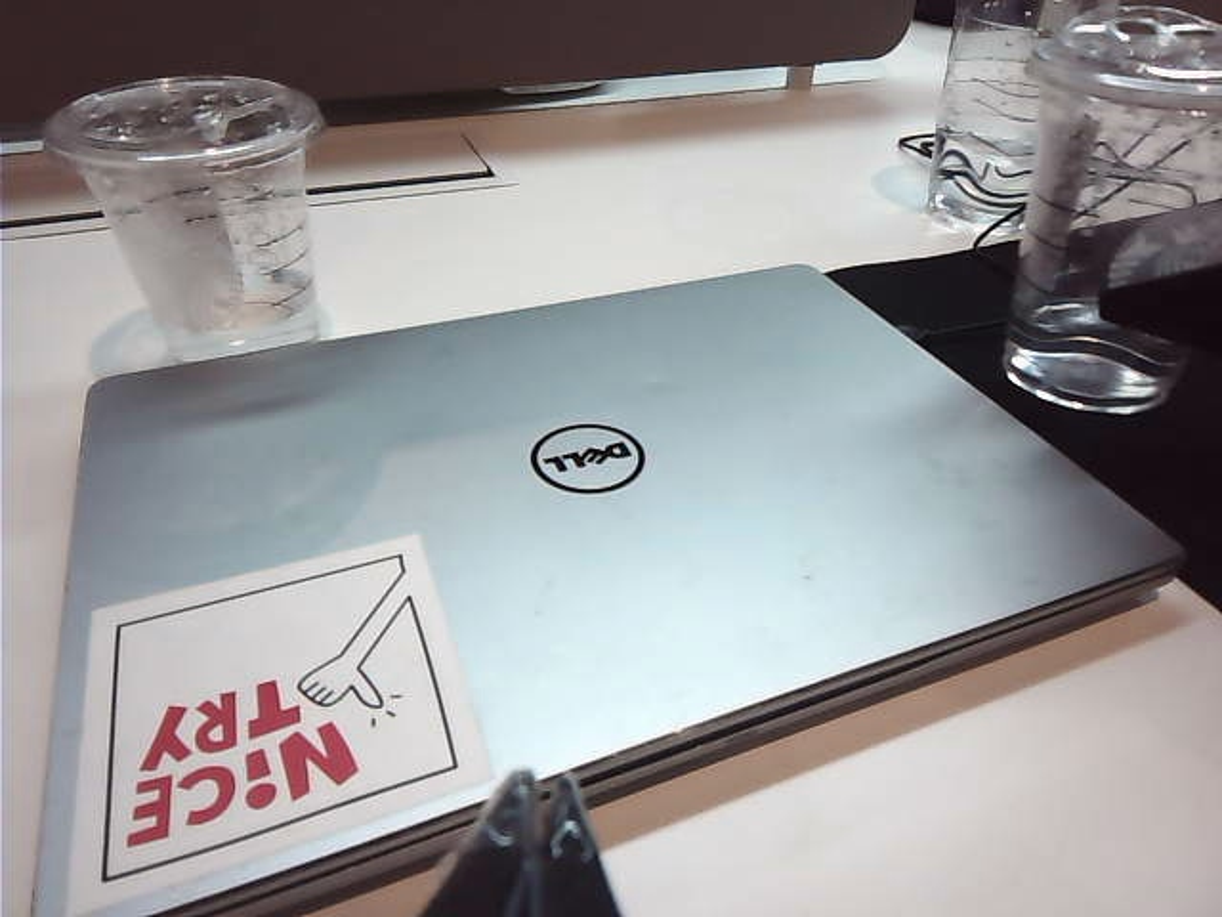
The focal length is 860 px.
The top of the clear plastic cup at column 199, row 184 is 109 millimeters above the tabletop.
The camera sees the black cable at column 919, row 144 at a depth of 653 millimeters.
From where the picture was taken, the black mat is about 340 millimeters away.
